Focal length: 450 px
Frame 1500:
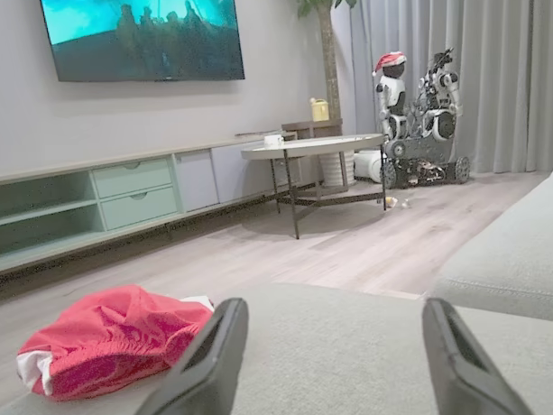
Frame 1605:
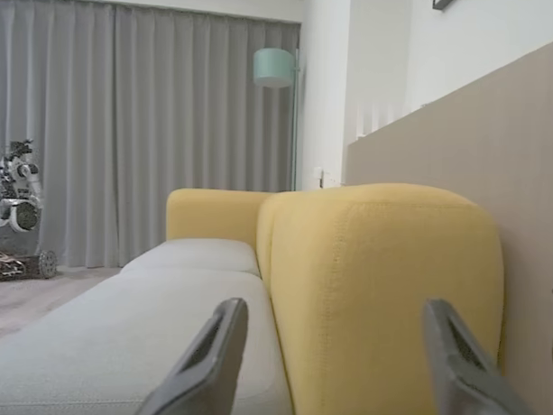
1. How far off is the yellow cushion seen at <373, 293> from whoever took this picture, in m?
0.62 m.
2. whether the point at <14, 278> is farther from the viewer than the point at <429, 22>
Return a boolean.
True
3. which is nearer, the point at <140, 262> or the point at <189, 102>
The point at <140, 262>.
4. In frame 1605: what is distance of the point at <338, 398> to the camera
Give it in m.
0.63 m.
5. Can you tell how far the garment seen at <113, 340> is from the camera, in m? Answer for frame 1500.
0.42 m.
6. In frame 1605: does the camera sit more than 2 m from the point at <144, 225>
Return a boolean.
True
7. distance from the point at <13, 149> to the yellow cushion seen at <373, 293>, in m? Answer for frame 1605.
3.53 m.
